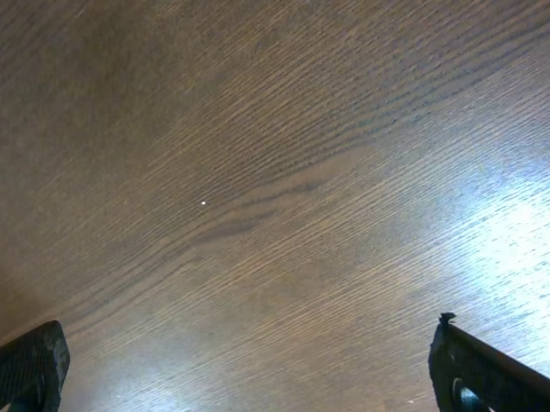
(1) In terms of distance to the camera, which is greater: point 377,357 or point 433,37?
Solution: Point 377,357.
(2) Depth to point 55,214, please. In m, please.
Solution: 0.258 metres.
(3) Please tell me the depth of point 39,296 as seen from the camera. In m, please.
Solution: 0.280 metres.
